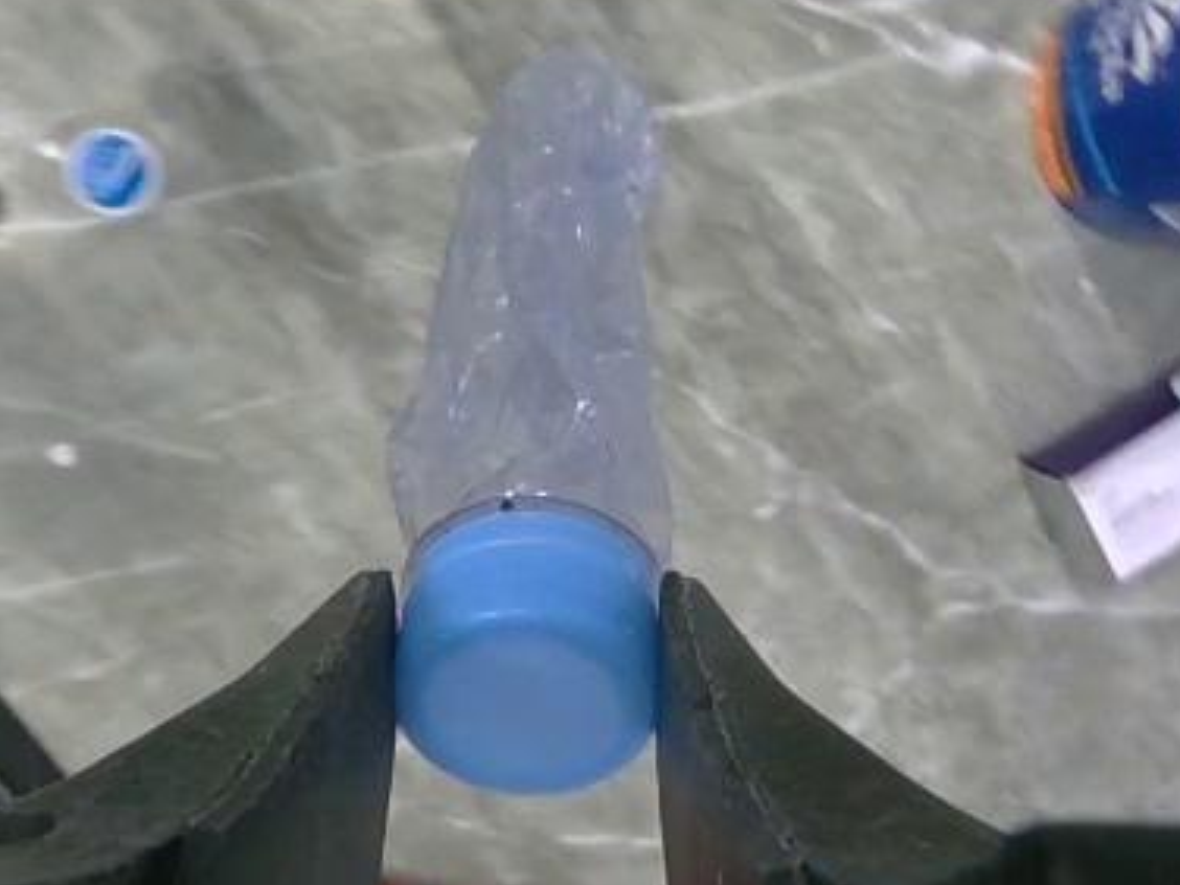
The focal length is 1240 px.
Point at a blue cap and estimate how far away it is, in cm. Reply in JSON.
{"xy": [528, 629], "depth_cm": 13.4}
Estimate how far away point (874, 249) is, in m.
0.469
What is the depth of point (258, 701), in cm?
10.1
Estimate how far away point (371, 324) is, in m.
0.450
